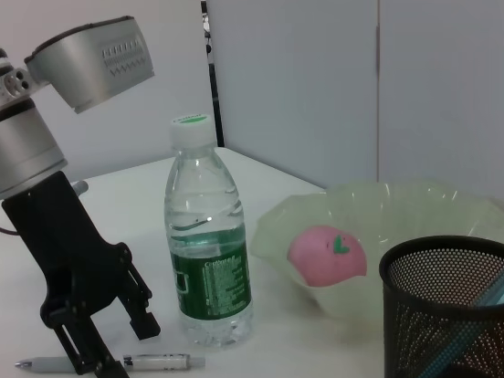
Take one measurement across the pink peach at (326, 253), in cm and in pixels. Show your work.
Physical size ≈ 5.9 cm
Edge pixels: (293, 264), (360, 244)
Size in the image = √((360 - 293)² + (264 - 244)²) = 70 px
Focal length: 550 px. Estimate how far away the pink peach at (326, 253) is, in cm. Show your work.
Distance from the camera = focal length × physical size / size in the image = 550 × 5.9 / 70 = 46.4 cm
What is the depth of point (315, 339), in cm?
43.8
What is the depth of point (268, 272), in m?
0.545
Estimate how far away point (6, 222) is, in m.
0.746
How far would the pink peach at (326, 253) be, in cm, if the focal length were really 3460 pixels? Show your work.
Distance from the camera = focal length × physical size / size in the image = 3460 × 5.9 / 70 = 291.6 cm
